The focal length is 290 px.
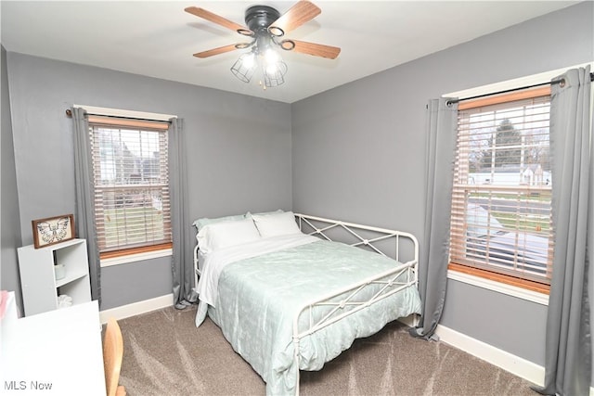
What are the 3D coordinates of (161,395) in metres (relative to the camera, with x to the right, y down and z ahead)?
(-0.89, 1.30, 1.91)

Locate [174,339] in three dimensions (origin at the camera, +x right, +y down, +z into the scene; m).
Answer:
(-1.07, 1.24, 2.53)

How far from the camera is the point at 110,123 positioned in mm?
2777

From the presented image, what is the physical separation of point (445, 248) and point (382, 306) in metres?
0.74

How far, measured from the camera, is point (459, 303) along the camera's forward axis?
94.0 inches

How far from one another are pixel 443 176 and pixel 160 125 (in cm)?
273

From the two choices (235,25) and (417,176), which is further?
(417,176)

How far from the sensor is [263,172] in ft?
12.6

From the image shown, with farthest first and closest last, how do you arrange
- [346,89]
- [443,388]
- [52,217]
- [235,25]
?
1. [346,89]
2. [52,217]
3. [443,388]
4. [235,25]

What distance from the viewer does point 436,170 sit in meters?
2.35

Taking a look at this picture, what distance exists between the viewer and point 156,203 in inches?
124

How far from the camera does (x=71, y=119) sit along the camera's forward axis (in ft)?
8.46

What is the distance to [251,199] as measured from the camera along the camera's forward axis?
148 inches

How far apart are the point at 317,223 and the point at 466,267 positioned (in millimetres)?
1765

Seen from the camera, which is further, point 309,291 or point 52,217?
point 52,217

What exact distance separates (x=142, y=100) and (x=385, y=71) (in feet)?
7.98

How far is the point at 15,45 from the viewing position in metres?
2.22

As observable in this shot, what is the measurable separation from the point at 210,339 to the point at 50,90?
2556 millimetres

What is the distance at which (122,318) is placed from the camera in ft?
9.53

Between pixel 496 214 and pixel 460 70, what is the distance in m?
1.16

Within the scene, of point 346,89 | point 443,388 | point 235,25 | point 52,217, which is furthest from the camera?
point 346,89

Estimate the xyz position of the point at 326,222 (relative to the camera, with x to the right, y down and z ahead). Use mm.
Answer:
(360, 297, 3570)

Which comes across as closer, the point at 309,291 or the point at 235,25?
the point at 235,25
